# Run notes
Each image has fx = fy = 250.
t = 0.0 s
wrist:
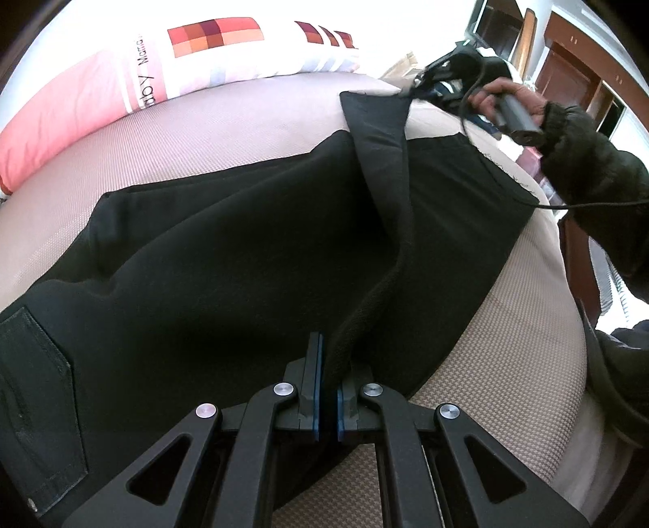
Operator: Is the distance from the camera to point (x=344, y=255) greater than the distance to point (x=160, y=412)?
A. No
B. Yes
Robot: B.
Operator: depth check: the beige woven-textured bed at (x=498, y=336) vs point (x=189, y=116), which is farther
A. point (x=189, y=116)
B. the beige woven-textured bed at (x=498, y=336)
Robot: A.
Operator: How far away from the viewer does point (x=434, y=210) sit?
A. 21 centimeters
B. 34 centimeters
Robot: A.
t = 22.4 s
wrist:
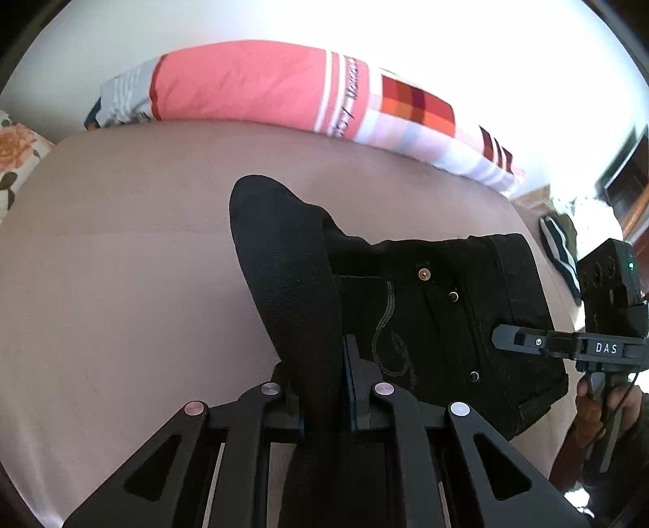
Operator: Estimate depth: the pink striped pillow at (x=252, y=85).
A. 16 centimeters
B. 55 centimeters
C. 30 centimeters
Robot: C.
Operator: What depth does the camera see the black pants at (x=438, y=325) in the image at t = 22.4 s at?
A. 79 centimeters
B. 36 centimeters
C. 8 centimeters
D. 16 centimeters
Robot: D.
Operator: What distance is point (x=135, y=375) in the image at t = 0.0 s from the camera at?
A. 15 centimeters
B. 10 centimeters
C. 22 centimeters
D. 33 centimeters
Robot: B.
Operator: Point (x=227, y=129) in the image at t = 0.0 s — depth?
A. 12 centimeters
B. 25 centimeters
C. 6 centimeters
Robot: B.
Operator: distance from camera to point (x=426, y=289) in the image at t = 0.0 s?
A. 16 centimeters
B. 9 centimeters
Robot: A.
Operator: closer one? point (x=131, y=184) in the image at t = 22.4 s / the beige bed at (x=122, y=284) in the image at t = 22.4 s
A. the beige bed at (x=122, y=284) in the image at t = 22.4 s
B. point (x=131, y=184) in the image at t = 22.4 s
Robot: A.
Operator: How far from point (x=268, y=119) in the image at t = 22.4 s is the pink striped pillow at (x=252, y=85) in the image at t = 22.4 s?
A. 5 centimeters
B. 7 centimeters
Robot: B.
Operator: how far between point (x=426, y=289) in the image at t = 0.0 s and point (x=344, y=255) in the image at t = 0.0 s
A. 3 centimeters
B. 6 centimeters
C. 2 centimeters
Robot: B.
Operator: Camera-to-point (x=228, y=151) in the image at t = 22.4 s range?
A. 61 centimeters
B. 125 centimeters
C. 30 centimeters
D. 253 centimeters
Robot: C.
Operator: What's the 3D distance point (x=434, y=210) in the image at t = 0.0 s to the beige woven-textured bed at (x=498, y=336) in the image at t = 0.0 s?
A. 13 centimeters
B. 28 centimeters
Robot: A.
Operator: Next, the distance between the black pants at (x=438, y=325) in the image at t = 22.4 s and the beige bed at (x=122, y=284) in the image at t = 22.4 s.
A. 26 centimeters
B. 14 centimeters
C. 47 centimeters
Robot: A.
